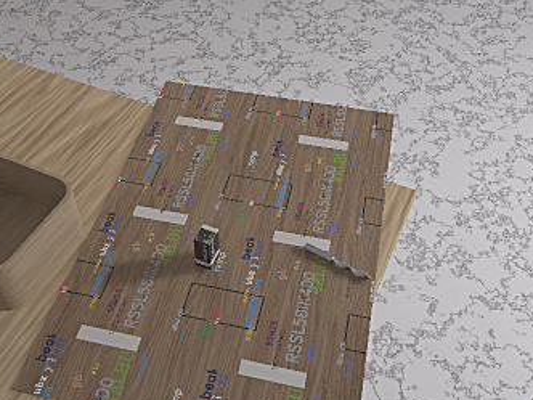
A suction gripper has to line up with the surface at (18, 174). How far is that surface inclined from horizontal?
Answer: 89°.
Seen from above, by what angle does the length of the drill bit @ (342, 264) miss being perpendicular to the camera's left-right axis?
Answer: 60°.
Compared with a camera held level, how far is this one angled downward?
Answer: 48°.
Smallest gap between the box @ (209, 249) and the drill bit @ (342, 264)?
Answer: 11cm.
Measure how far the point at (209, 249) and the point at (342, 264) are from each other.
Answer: 17cm.
